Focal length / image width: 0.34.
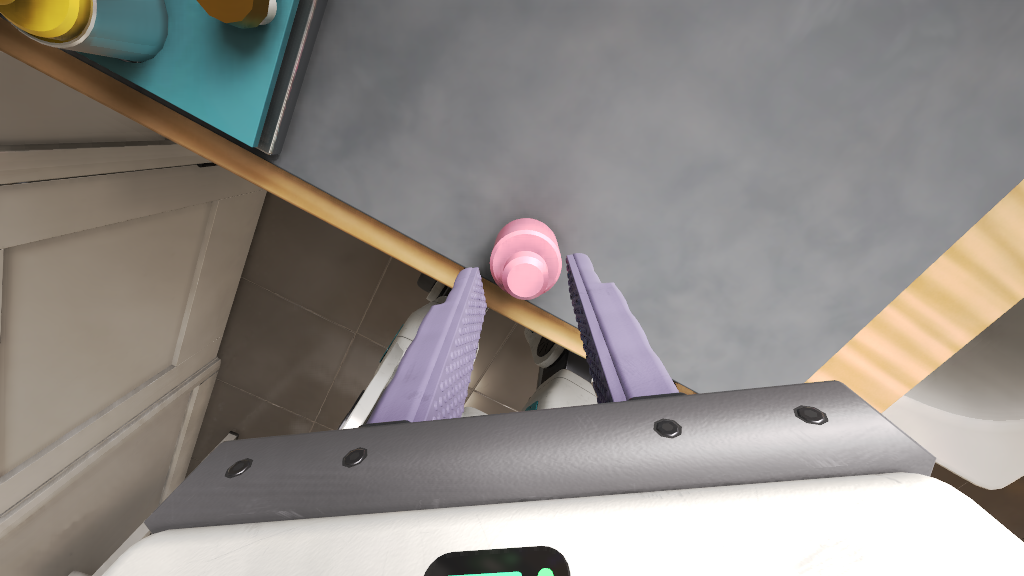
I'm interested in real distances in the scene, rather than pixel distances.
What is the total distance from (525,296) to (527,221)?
0.058 m

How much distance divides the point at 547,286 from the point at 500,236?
0.043 meters

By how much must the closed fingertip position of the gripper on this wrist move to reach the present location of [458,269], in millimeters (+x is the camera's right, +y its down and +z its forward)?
(-47, -10, 78)

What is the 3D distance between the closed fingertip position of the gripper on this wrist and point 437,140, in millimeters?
109

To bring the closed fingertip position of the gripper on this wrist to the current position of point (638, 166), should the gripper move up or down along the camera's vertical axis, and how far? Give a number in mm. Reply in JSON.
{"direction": "up", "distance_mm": 73}

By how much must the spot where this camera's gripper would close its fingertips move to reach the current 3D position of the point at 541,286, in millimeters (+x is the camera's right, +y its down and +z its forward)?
(9, 3, 3)

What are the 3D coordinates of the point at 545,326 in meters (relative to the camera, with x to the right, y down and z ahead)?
(0.026, 0.030, 0.302)

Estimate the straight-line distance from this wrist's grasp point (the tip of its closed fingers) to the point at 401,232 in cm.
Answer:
10.7

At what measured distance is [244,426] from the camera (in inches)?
58.65

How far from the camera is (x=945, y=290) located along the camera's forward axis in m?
0.278

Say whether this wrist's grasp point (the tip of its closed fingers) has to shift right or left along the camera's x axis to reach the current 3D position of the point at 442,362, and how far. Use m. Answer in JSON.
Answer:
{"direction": "left", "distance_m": 0.029}

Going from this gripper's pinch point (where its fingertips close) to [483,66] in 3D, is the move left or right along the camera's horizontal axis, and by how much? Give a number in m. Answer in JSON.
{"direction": "left", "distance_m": 0.024}

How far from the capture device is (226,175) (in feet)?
3.034

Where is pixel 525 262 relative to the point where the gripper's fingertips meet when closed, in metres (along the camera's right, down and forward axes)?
(0.000, -0.010, -0.002)

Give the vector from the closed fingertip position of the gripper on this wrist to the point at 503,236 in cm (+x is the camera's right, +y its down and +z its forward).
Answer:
(-1.2, -2.7, 2.2)

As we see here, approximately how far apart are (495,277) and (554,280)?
3.6cm

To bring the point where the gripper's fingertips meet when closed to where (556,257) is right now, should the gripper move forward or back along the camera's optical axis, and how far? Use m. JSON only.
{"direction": "forward", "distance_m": 0.021}

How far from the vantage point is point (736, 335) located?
285 mm

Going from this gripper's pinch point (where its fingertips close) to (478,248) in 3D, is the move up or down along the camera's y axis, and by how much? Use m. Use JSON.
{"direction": "up", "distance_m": 0.024}

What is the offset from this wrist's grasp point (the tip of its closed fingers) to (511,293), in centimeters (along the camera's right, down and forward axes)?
(-0.7, 0.7, 0.7)
